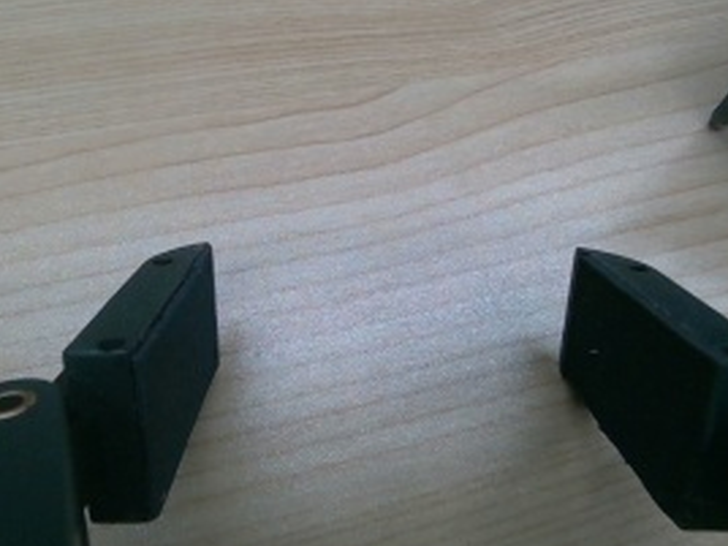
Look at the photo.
Depth of the surface at (x=218, y=267) from the viewer (cm)?
Answer: About 11.7cm.
Between the surface at (x=324, y=531) and the surface at (x=292, y=207), what's closest to the camera?
Answer: The surface at (x=324, y=531).
From this vantage point, how far off is the surface at (x=585, y=71) (cm)?
Answer: About 14.7cm.
Depth of the surface at (x=541, y=498) from the viewer (cm)?
Answer: About 10.1cm.
Which object lies further away from the lens, the surface at (x=224, y=525) or the surface at (x=368, y=210)?
Answer: The surface at (x=368, y=210).
If you stretched a string from the surface at (x=218, y=267) straight to the surface at (x=368, y=210), how long would it be (cm)?
Answer: About 3.3cm.
